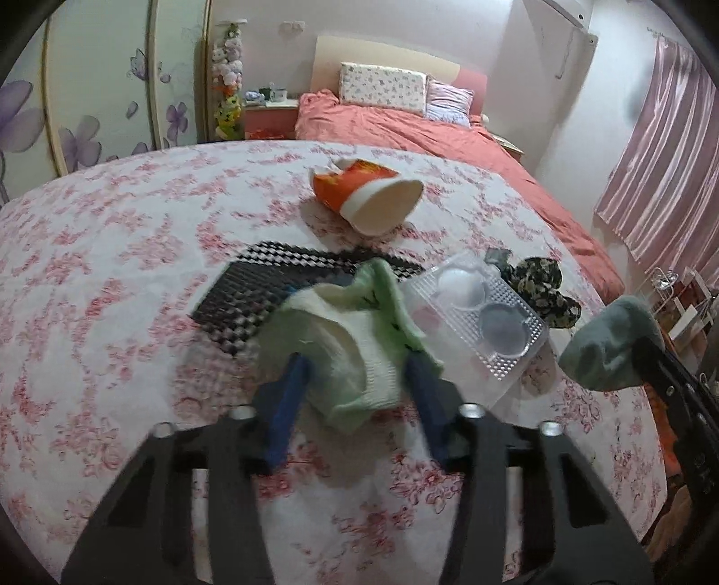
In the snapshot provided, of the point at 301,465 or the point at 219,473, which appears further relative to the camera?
the point at 301,465

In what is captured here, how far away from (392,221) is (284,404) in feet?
0.596

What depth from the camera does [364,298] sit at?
0.425ft

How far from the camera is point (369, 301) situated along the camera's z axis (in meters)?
0.130

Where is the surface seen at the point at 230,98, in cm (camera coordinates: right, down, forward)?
(-92.0, -140.1, 146.0)

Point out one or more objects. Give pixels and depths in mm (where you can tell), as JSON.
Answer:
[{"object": "dark flowered cloth", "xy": [539, 288], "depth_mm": 162}, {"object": "orange paper cup", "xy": [368, 197], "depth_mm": 193}, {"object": "black checkered mat", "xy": [269, 288], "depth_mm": 143}, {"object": "clear plastic blister tray", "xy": [481, 310]}]

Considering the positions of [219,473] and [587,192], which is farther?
[587,192]

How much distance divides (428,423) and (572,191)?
308.7 cm

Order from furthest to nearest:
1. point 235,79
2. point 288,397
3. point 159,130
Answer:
1. point 235,79
2. point 159,130
3. point 288,397

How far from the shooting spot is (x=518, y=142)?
2.206 meters

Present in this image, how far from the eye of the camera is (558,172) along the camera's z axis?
216.5cm

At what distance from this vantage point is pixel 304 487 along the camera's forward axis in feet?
0.336

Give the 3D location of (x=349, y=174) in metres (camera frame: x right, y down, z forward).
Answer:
(-0.009, -0.105, 0.229)

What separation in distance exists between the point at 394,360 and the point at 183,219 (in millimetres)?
217

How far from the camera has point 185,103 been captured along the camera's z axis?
49.15 inches

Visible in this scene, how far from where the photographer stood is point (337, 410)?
0.102 metres

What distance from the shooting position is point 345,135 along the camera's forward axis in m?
1.117

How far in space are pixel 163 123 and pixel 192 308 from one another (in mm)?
1668
